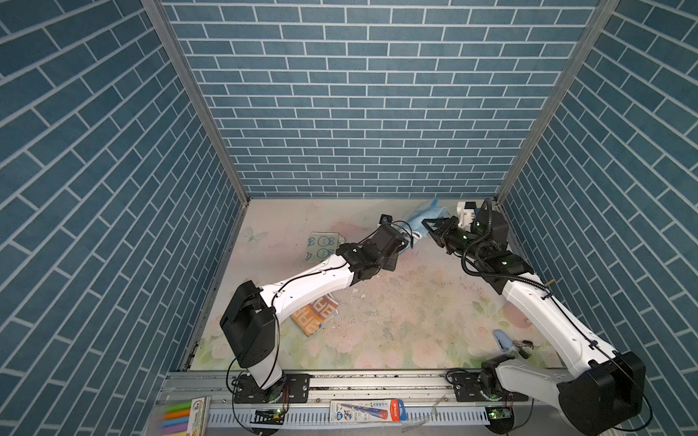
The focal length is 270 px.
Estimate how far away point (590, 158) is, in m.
0.783
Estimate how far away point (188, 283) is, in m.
0.871
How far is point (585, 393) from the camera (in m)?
0.403
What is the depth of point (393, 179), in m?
1.189
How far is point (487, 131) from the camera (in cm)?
102.0
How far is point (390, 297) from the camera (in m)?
0.930
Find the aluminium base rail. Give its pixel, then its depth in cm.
(539, 405), 72.8 cm
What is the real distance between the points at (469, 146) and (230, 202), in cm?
102.7
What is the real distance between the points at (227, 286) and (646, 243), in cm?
121.5
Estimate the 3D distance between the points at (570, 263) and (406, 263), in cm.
52.2
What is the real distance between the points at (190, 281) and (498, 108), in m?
1.204
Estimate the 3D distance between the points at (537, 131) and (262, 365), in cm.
115.2
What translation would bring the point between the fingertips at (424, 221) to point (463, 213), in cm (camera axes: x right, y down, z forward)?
9.4, -2.3, -5.1
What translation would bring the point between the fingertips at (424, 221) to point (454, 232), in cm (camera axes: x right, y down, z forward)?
5.5, 2.7, -9.5
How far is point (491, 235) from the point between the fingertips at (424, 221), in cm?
22.4
